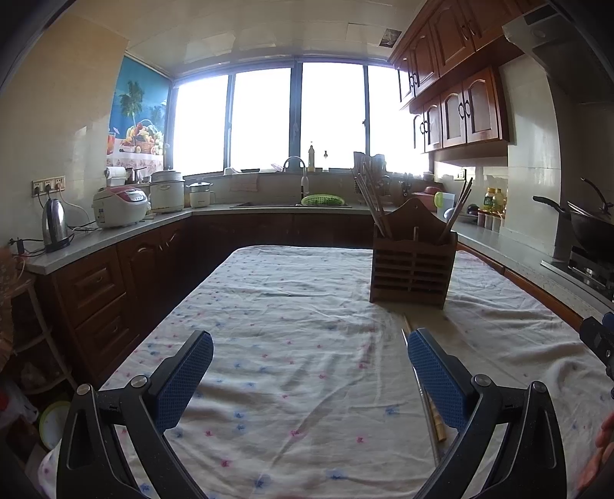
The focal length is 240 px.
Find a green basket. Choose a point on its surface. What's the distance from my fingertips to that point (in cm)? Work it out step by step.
Where the fingertips would meet: at (310, 324), depth ≈ 13.1 cm
Green basket: at (316, 200), depth ≈ 149.3 cm
Ahead = object depth − fingertip depth = 149.3 − 13.1 = 136.2 cm
Right of the fingertips ≈ 3.8 cm
Down from the fingertips ≈ -43.9 cm
Straight-line distance = √(ahead² + right² + down²) = √(136.2² + 3.8² + (-43.9)²) = 143.2 cm
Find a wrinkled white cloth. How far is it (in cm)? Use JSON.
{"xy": [306, 402], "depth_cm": 20.1}
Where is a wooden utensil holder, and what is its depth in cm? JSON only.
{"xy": [408, 271], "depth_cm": 37.4}
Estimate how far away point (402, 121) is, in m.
1.806
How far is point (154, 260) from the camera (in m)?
1.054
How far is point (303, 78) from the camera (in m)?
1.721
